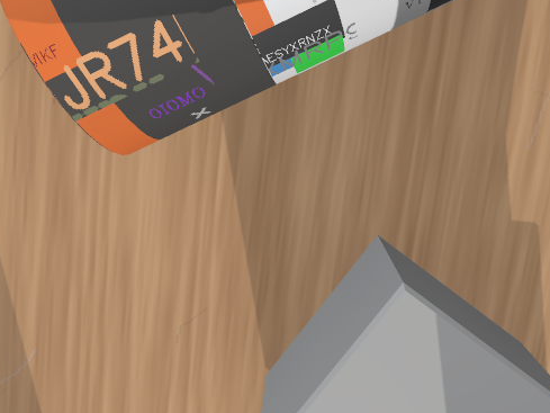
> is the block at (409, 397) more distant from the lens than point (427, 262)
No.
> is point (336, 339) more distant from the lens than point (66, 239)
No.
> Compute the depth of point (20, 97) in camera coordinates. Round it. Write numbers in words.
Ten centimetres.
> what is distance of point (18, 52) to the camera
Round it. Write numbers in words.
Ten centimetres.
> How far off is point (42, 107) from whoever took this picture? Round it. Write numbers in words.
Ten centimetres.
